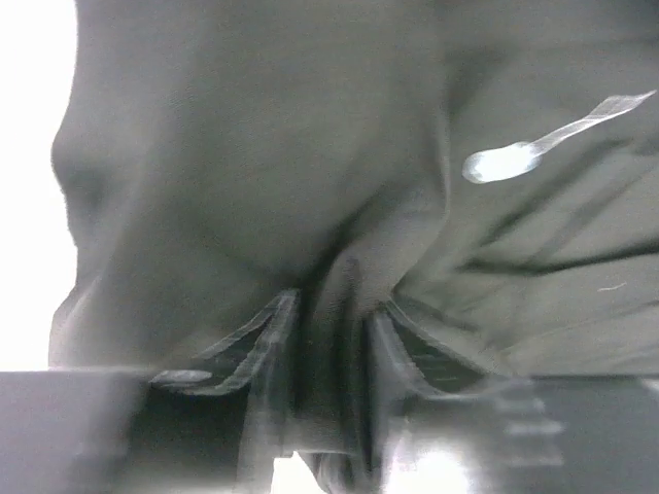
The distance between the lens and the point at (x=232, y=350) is nine centimetres.
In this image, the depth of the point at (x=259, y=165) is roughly fifteen centimetres.
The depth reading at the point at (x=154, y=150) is fifteen centimetres.
